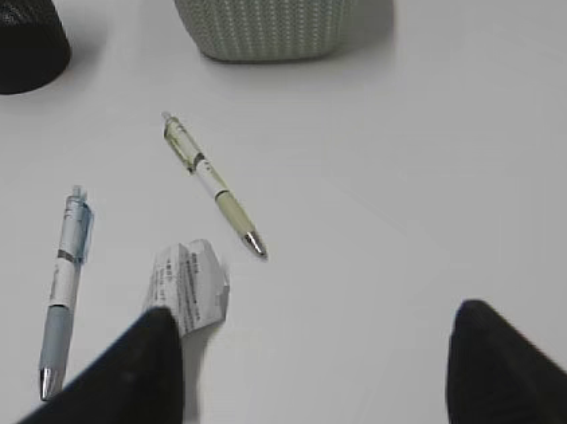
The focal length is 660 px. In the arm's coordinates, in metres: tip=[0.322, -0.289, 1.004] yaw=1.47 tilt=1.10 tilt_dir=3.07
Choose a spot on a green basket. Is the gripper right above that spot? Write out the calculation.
Green basket: at (261, 0)
Going straight down, the gripper lands: below the image
Offset right in the image ≈ -0.041 m
Offset up in the image ≈ 0.345 m
Image right, in the arm's axes = (cos(yaw), sin(yaw)) = (cos(1.47), sin(1.47)) = (0.101, 0.995)
Image up, in the arm's axes = (-sin(yaw), cos(yaw)) = (-0.995, 0.101)
Move = offset right · image right + offset up · image up = -0.041 · (0.101, 0.995) + 0.345 · (-0.995, 0.101) = (-0.347, -0.006) m
Target = tip + move = (0.322, -0.289) + (-0.347, -0.006) = (-0.025, -0.295) m
Length of the move = √((-0.347)² + (-0.006)²) = 0.347 m
Lined up (within 0.02 m)? 0.347 ≥ 0.02, so no
